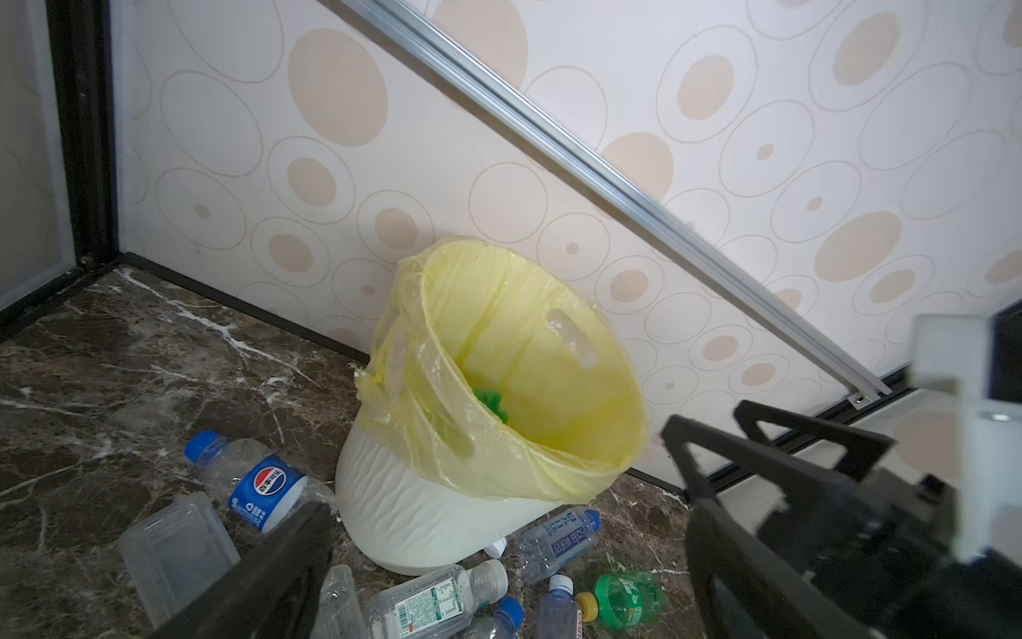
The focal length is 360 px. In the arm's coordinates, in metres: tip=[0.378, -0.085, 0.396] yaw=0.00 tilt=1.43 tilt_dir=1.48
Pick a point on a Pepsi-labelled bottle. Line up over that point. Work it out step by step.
Pepsi-labelled bottle: at (260, 486)
Spot straight below the gripper: below the image
Offset right in the image ≈ -0.068 m
Offset up in the image ≈ 0.148 m
Image right, in the arm's axes = (cos(yaw), sin(yaw)) = (cos(0.00), sin(0.00)) = (1.000, 0.000)
Image up, in the arm's axes = (-sin(yaw), cos(yaw)) = (0.000, 1.000)
Move = offset right · image right + offset up · image up = -0.068 · (1.000, 0.000) + 0.148 · (0.000, 1.000) = (-0.068, 0.148) m
New position = tip + move = (0.378, -0.085) + (-0.068, 0.148) = (0.310, 0.063) m
Length of the move = √((-0.068)² + 0.148²) = 0.163 m
Lined up before the move (within 0.02 m)? 0.163 ≥ 0.02, so no
